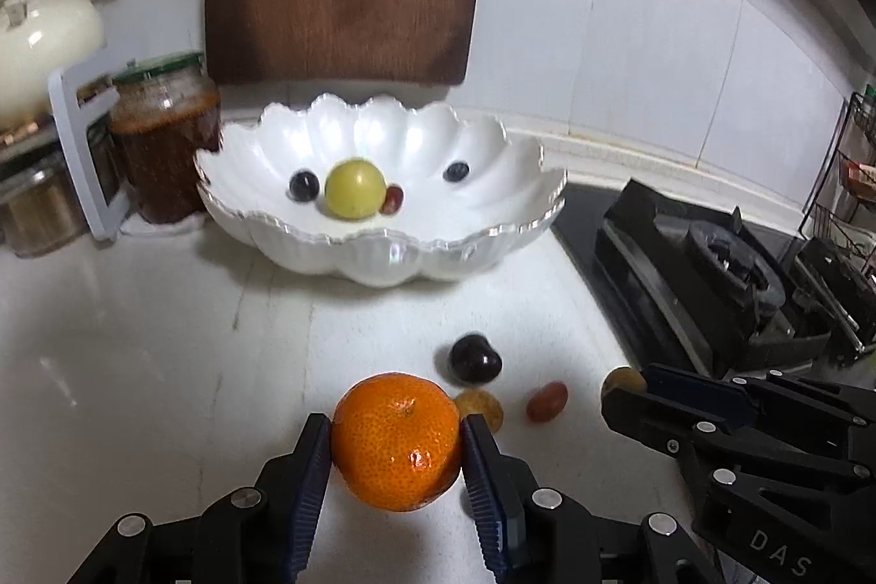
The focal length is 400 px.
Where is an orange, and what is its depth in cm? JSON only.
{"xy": [394, 427], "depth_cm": 11.0}
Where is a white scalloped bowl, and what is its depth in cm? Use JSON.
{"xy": [516, 193], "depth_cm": 31.9}
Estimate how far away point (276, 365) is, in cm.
21.8
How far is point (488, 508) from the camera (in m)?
0.077
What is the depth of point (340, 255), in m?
0.205
